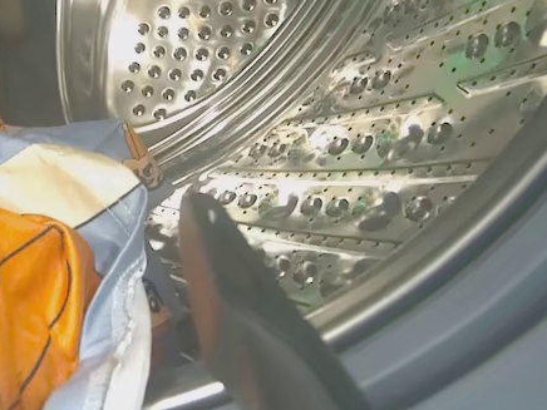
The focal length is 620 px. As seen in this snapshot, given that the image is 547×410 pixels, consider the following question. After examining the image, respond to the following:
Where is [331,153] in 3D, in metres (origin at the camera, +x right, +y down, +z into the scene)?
(0.034, -0.032, 0.407)

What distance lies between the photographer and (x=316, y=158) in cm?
41.4

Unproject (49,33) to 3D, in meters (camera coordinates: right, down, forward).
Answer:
(-0.143, -0.112, 0.381)

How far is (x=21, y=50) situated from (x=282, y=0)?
0.186 metres

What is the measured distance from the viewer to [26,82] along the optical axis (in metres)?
0.390

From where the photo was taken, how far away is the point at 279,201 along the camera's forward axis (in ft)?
1.345

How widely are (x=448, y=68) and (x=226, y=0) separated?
151mm

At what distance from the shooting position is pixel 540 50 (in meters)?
0.320

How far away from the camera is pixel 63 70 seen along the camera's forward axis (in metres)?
0.396

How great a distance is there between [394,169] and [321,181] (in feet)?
0.153

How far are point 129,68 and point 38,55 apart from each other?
0.070 metres

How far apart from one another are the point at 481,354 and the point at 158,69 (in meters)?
0.322

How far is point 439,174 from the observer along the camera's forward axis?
34.8 centimetres

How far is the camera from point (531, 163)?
18.2 cm

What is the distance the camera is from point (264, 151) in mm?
444

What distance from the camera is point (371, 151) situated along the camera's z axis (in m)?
0.387

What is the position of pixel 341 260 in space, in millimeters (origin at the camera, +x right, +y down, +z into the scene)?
(33, 27, 356)
